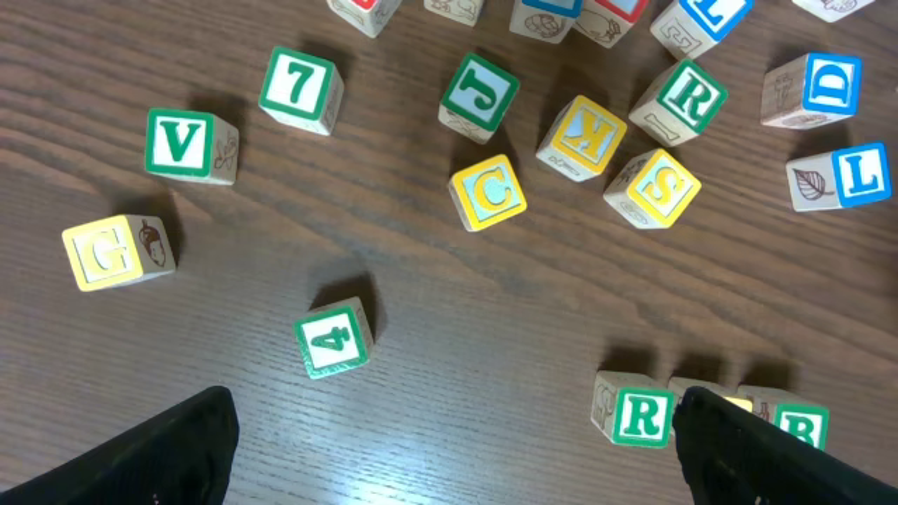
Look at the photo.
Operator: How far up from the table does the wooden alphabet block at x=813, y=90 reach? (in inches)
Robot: 1.2 inches.
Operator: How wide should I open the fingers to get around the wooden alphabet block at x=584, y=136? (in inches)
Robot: 1.3 inches.
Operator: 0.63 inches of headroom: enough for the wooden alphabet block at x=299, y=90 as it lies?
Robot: Nope.
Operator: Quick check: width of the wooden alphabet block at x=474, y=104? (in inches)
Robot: 1.2 inches.
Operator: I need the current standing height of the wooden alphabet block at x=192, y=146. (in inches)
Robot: 1.2 inches.
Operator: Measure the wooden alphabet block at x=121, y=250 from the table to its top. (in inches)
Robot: 1.2 inches.
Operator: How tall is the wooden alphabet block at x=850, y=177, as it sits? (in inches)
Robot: 1.2 inches.
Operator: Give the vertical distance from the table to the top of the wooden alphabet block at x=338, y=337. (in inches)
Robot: 1.2 inches.
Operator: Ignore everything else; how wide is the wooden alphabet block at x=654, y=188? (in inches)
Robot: 1.5 inches.
